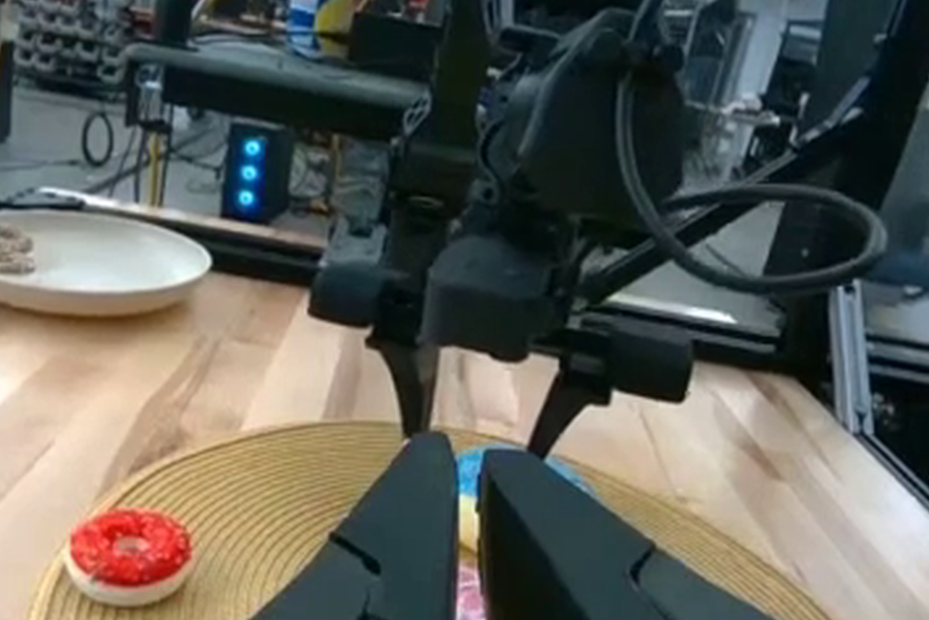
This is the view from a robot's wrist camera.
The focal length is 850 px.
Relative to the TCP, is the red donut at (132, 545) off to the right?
Nope.

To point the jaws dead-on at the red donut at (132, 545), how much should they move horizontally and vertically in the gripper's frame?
Left: 12 cm, down: 14 cm.

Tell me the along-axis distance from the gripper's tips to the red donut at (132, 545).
About 19 cm.

